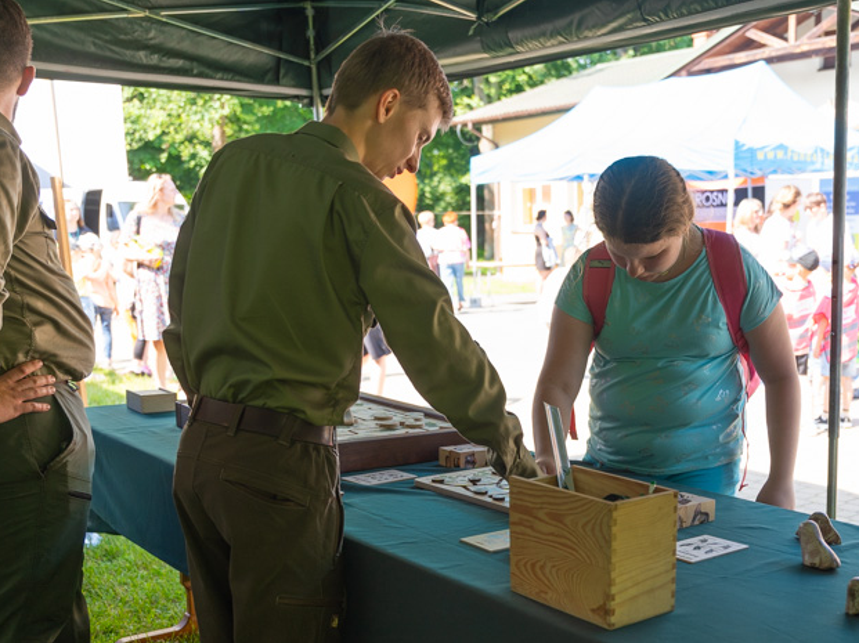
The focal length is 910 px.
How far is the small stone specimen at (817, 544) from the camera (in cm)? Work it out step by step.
Edges: (802, 521), (834, 569)
Physical size: about 8.9 cm
Size in the image = sqrt((834 - 802)^2 + (569 - 521)^2) = 58 px
Distance = focal length * physical size / size in the image = 910 * 8.9 / 58 = 139.6 cm
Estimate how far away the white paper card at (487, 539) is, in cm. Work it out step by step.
Edges: (459, 540), (509, 532)
Physical size: about 8.7 cm
Size in the image = sqrt((509 - 459)^2 + (540 - 532)^2) = 51 px
Distance = focal length * physical size / size in the image = 910 * 8.7 / 51 = 155.2 cm
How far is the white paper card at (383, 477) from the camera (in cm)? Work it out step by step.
Edges: (348, 482), (412, 473)
Physical size: about 14.6 cm
Size in the image = sqrt((412 - 348)^2 + (482 - 473)^2) = 65 px
Distance = focal length * physical size / size in the image = 910 * 14.6 / 65 = 204.4 cm
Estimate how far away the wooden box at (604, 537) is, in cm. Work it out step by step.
Edges: (510, 547), (676, 547)
Physical size: about 22.5 cm
Size in the image = 676 - 510 = 166 px
Distance = focal length * physical size / size in the image = 910 * 22.5 / 166 = 123.3 cm
